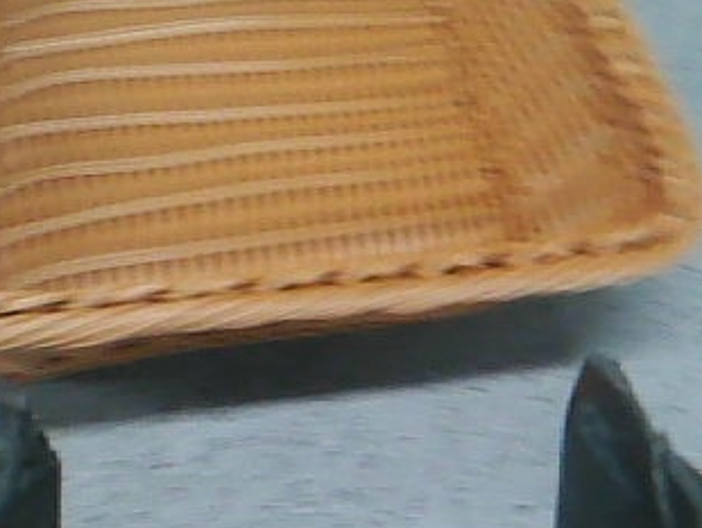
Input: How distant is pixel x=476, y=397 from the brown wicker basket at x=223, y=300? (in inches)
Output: Around 4.0 inches
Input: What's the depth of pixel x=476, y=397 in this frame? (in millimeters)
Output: Around 341 millimeters
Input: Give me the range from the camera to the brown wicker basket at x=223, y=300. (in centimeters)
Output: Around 27.3 centimeters
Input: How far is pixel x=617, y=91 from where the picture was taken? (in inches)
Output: Around 13.5 inches
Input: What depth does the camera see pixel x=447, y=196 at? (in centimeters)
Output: Around 37.7 centimeters
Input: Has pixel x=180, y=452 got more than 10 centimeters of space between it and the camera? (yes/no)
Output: Yes
